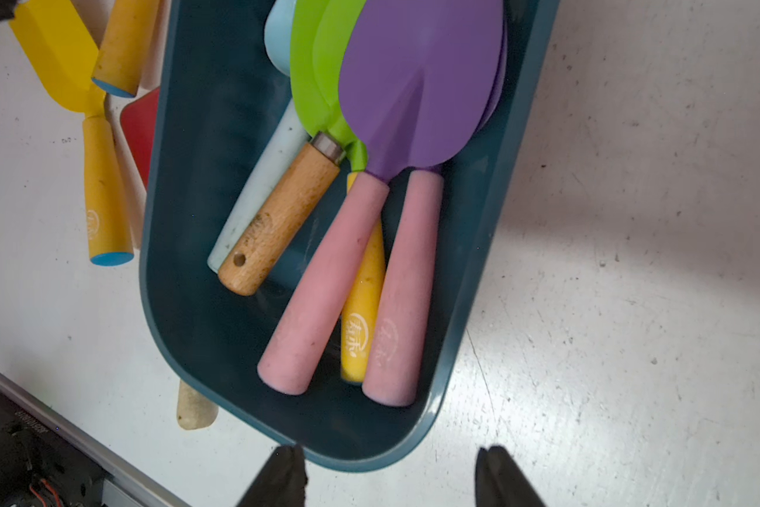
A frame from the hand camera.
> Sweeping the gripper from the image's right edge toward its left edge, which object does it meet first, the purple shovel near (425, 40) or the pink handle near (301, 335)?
The purple shovel
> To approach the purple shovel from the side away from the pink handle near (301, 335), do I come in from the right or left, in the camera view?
Right
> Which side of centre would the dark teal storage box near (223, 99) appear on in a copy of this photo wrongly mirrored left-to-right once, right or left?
Right
